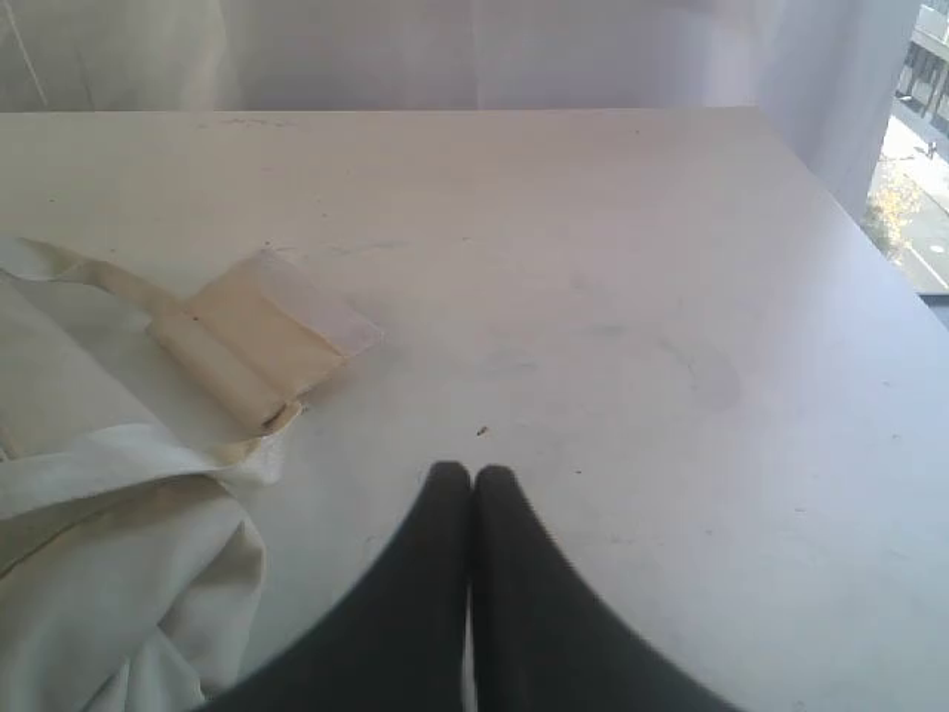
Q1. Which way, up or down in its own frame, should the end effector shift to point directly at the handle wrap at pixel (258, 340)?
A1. down

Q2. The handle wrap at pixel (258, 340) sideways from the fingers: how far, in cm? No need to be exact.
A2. 11cm to the left

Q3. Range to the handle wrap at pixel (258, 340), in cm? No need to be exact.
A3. 38cm

